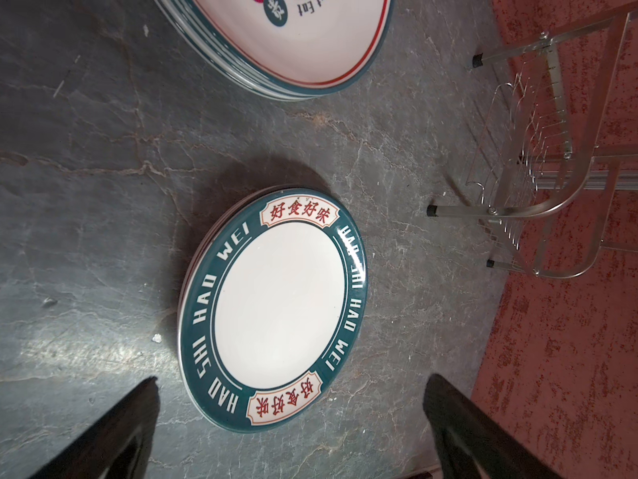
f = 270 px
### Is it the spot at [288, 257] or the spot at [2, 221] that's farther from the camera? Format: JSON
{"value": "spot at [288, 257]"}

### Need to know if the teal-rimmed plates at [282, 297] is further from the camera than the spot at [412, 408]. Format: JSON
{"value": false}

### Which is farther away in this picture, the spot at [401, 373] or the spot at [334, 73]? Format: JSON
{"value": "spot at [401, 373]"}

### Which is the far one, the spot at [369, 433] or the spot at [477, 461]? Format: JSON
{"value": "spot at [369, 433]"}

